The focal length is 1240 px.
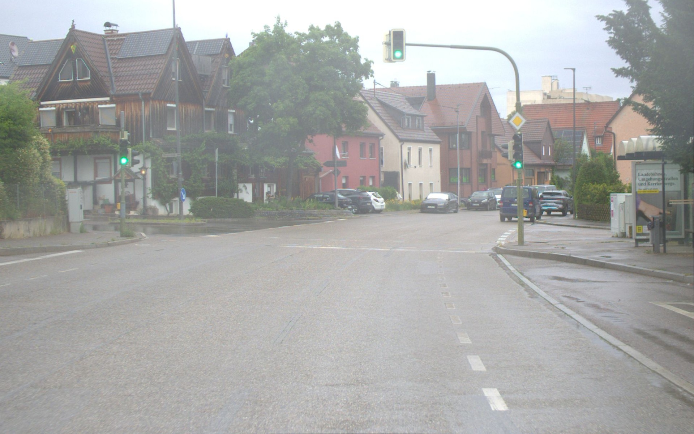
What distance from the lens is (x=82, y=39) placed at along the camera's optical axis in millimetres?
65321

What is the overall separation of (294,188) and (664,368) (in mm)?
66384

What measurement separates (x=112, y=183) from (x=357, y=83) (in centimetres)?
1404

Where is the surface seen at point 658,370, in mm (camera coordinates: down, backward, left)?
(1416, -11173, -2828)

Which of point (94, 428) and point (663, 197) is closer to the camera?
point (94, 428)

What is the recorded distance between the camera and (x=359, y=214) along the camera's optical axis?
69557 mm

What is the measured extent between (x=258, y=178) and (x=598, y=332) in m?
58.9

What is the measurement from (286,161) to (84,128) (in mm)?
12074

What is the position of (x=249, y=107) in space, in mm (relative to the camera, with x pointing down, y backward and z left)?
(-5516, -65501, 5058)

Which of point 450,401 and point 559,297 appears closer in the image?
point 450,401

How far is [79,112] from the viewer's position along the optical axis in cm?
6623

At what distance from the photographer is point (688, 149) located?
2491cm

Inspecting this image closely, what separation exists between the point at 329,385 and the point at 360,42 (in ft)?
191

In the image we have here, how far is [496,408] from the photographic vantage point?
922 cm

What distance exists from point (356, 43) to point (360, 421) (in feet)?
196

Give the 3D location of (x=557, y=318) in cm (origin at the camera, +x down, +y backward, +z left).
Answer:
(138, -1629, -280)

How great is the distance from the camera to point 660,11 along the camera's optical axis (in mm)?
24596

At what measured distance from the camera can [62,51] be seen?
68.5 metres

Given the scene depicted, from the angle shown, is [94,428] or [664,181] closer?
[94,428]

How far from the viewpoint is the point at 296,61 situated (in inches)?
2543

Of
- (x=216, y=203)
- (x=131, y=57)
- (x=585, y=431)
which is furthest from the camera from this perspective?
(x=131, y=57)

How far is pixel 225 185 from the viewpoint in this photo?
68781 millimetres

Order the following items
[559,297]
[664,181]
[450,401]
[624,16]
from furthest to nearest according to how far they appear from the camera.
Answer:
1. [664,181]
2. [624,16]
3. [559,297]
4. [450,401]
